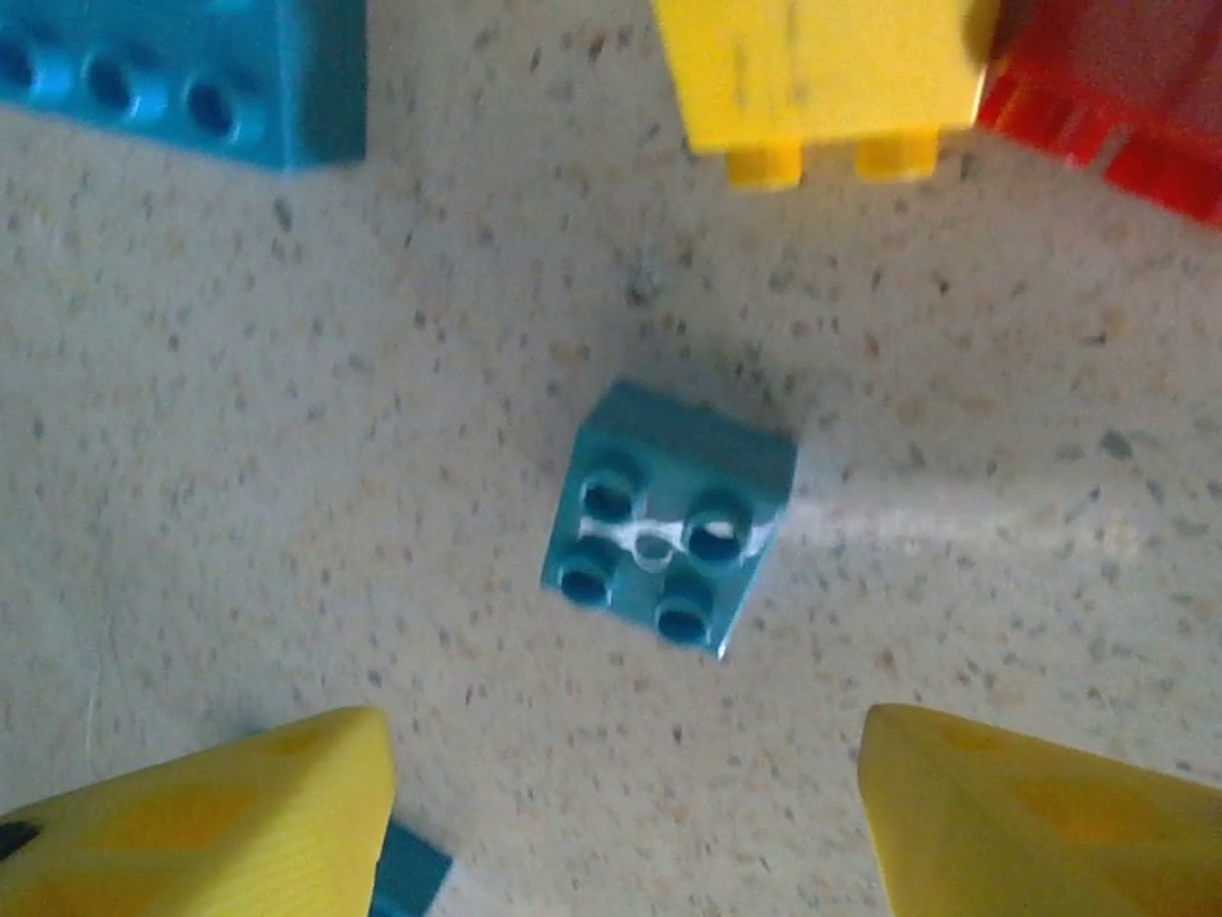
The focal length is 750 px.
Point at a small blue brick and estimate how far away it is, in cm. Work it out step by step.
Pixel: (669, 518)
Edges: (629, 621), (704, 407)
Size in the image = √((704 - 629)² + (621 - 407)²) = 227 px
Real size ≈ 3.6 cm
Depth = focal length × real size / size in the image = 750 × 3.6 / 227 = 11.9 cm
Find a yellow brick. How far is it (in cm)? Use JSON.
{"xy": [821, 79], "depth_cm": 7.6}
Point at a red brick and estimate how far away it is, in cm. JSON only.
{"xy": [1108, 106], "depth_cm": 6.4}
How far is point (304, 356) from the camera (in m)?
0.140
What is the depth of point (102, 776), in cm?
24.0
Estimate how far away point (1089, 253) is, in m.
0.096
